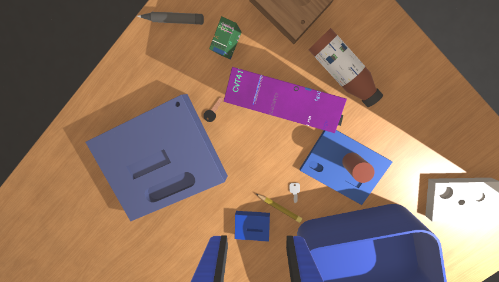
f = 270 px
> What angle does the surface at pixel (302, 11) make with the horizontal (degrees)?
approx. 0 deg
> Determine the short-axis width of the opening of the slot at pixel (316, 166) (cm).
approx. 1.4 cm
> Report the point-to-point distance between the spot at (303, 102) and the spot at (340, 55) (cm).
approx. 10.0 cm
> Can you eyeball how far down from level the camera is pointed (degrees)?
approx. 77 deg
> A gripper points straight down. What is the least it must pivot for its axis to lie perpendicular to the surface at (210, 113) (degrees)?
approx. 1 deg
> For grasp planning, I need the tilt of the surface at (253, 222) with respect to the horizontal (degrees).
approx. 0 deg
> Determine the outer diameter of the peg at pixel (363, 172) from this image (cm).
approx. 3.2 cm
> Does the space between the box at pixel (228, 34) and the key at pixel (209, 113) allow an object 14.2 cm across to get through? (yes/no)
no
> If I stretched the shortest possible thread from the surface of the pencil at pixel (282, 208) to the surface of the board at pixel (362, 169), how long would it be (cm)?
approx. 7.8 cm
